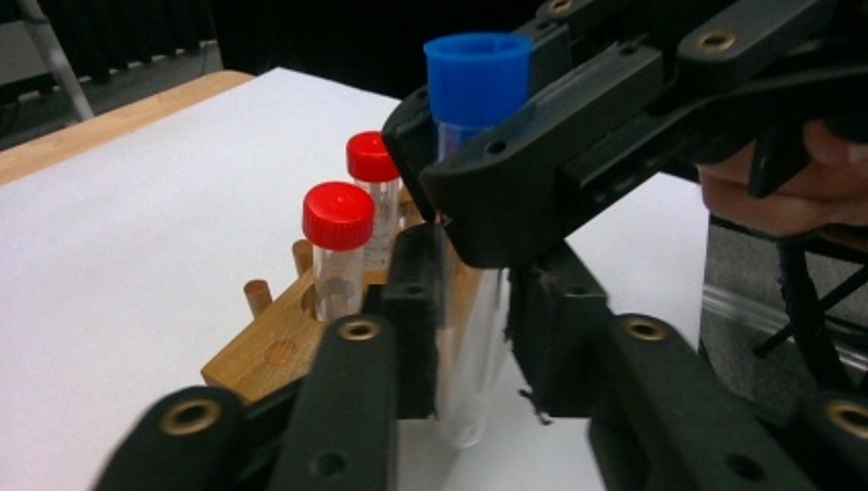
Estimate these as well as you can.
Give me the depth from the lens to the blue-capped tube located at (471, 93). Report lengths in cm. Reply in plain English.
The blue-capped tube located at (471, 93) sits about 6 cm away.
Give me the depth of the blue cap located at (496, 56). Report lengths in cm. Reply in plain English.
The blue cap located at (496, 56) sits about 6 cm away.
